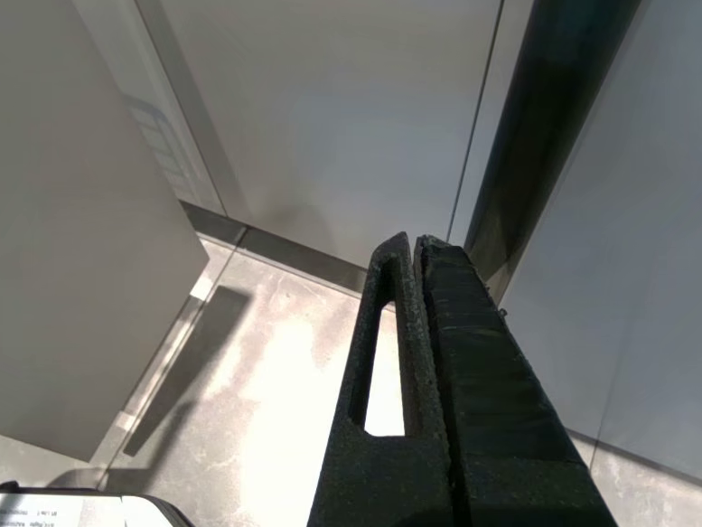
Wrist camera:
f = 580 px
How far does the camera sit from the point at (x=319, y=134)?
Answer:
~23.3 inches.
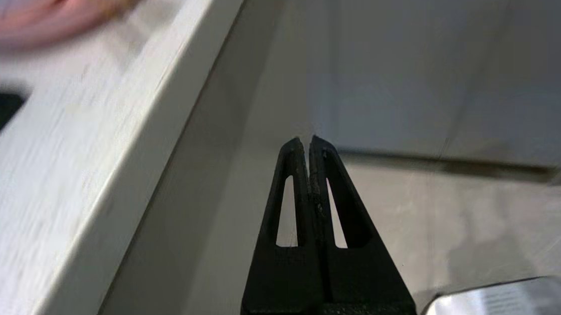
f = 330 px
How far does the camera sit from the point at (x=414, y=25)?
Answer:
~25.9 inches.
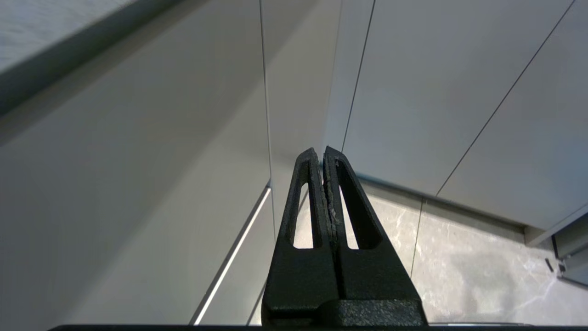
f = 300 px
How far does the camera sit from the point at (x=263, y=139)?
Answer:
~16.3 inches.
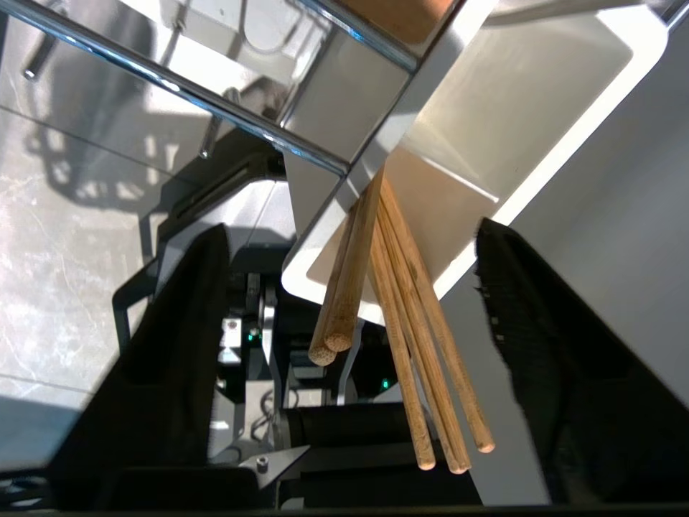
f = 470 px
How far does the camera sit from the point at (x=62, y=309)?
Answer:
~34.4 inches.
